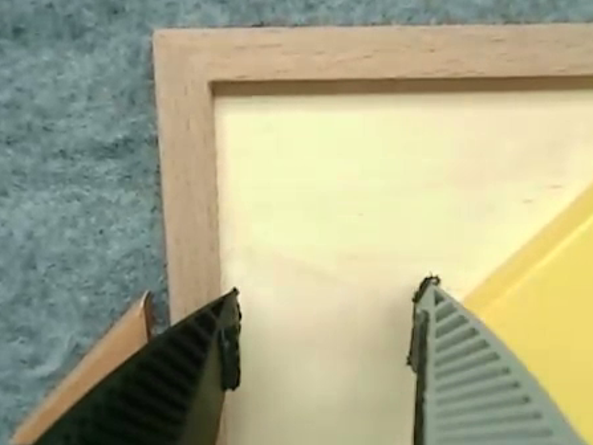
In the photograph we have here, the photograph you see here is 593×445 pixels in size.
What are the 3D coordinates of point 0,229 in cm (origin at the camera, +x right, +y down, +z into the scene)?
(-6.4, 0.2, 12.8)

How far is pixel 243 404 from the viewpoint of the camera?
14.0cm

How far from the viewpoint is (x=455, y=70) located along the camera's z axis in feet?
0.388

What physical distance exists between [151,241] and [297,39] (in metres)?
0.053

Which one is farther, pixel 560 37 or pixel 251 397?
pixel 251 397

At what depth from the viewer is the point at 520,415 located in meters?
0.088

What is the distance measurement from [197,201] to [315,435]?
65mm

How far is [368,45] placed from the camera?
0.115 m

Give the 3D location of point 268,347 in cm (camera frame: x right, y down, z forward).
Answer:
(-0.6, 2.9, 13.7)

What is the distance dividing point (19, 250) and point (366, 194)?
0.252 feet

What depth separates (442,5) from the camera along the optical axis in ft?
0.403

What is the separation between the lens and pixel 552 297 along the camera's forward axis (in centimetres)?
12.9

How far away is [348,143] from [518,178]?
0.038 meters

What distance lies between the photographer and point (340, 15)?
0.399 ft

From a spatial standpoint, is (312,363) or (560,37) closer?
(560,37)

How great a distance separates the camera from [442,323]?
0.112 meters
